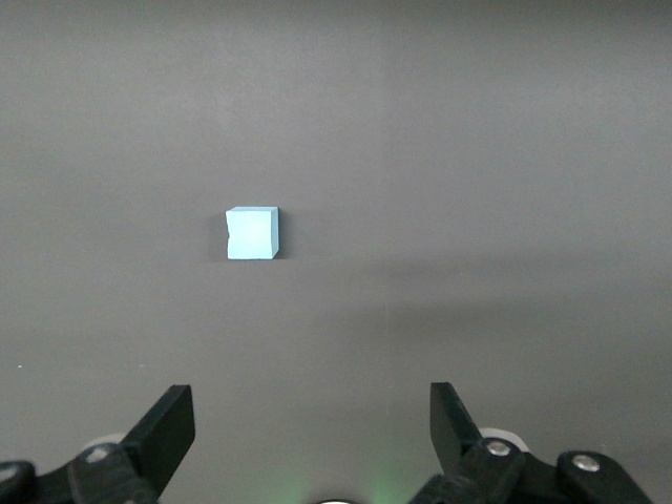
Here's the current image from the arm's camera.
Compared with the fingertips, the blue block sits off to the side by 10.2 centimeters left.
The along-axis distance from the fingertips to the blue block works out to 37.5 centimeters.
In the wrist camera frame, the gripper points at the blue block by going up.
